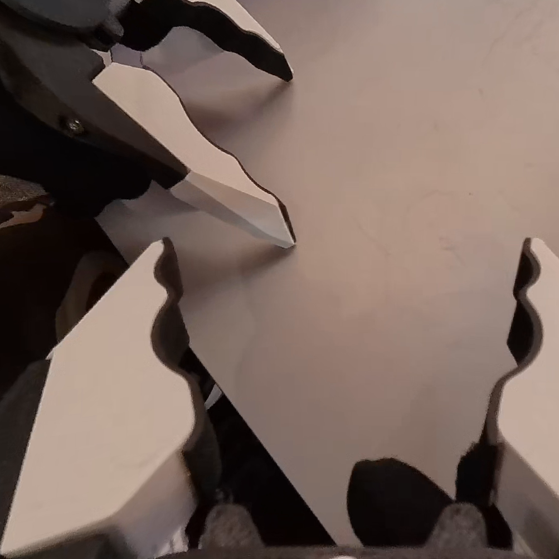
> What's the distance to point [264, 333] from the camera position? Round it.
20 cm or so.
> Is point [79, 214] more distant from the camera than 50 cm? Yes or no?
no
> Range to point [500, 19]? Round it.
27 cm, roughly.
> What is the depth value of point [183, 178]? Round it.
17 cm or so.
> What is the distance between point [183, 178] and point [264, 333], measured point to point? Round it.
Straight line: 7 cm.
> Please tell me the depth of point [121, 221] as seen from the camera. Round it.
Close to 24 cm.
